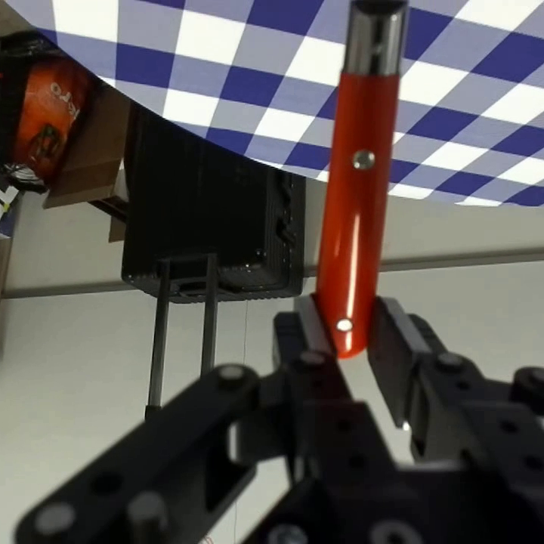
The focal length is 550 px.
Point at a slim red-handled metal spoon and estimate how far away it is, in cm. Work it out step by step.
Position in the image: (360, 204)
Opposite edges: (329, 174), (389, 181)
Apparent size = sqrt((389 - 329)^2 + (181 - 174)^2) = 60 px
Real size ≈ 1.6 cm
Depth = focal length * real size / apparent size = 550 * 1.6 / 60 = 14.7 cm
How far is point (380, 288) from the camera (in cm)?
135.3
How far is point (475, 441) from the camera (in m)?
0.099
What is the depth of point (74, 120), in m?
1.458
